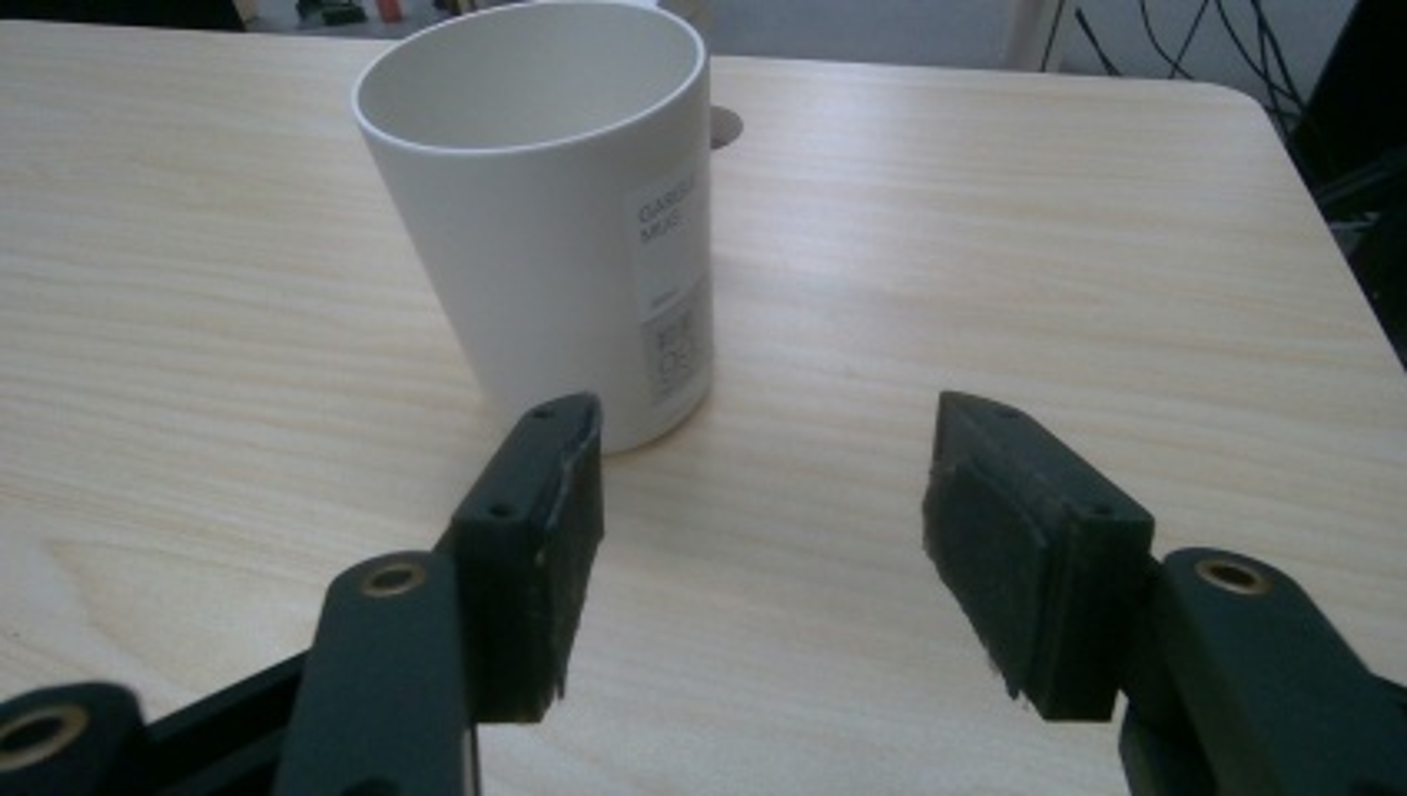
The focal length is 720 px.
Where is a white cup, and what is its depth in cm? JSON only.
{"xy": [529, 107], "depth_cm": 19.2}
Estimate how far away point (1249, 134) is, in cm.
30.7
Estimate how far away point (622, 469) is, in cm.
20.3
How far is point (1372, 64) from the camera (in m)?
0.97
